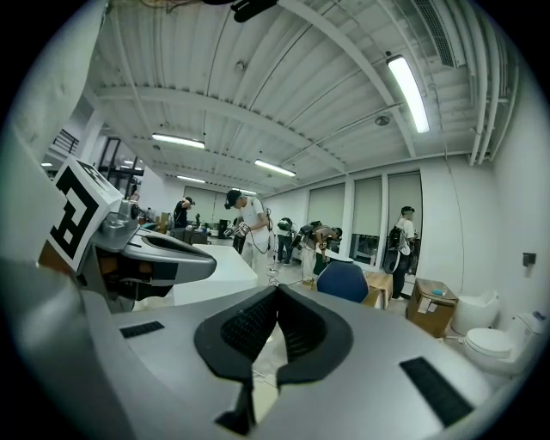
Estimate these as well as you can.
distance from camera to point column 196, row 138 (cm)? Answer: 255.2 cm
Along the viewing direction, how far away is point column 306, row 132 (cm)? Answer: 219.6 cm
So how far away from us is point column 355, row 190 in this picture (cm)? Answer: 314.8 cm
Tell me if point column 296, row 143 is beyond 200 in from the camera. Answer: no
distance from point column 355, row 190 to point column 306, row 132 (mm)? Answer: 1992 mm
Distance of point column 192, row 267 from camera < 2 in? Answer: no
